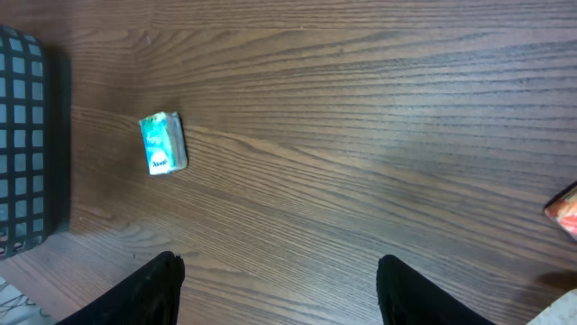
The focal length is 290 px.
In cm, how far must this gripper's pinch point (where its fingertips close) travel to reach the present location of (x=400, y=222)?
20.7

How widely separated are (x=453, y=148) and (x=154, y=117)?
13.06 inches

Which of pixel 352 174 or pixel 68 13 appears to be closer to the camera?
pixel 352 174

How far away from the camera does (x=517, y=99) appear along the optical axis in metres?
0.225

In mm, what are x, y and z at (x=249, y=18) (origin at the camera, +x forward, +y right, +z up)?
(328, -41, 160)

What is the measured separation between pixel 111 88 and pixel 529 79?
50.9 centimetres

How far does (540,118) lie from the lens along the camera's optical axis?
22.0cm

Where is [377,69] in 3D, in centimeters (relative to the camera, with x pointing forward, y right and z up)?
(27.1, 8.5, 8.4)

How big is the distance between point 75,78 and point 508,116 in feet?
1.963

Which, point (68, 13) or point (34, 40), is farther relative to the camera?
point (68, 13)

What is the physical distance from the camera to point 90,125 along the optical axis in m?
0.477

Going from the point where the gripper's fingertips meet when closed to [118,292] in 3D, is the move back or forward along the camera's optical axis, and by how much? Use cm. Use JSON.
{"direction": "back", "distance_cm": 2.8}

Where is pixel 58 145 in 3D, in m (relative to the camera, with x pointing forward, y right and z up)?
(0.488, -0.384, 0.026)

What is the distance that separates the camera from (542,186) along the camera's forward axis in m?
0.222

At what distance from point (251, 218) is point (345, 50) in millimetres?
210

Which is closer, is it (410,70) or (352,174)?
(410,70)

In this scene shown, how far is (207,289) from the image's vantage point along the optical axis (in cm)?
38.5

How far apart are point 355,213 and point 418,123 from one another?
10.3cm

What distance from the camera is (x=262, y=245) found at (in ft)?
1.121

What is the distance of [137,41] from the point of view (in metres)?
0.412

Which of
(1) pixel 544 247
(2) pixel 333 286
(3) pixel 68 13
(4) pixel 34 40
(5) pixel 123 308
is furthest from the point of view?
(3) pixel 68 13

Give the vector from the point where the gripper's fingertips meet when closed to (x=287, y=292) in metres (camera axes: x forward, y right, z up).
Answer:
(0.236, 0.002, -0.114)

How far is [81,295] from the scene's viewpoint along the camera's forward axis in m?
0.527

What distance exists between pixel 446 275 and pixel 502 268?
0.139 ft

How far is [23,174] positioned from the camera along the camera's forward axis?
446 millimetres

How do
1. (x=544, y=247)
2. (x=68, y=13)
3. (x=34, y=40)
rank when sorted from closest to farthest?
(x=544, y=247) < (x=34, y=40) < (x=68, y=13)

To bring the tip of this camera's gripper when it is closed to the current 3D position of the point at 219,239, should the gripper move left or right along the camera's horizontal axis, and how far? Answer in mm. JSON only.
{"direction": "left", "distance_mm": 84}
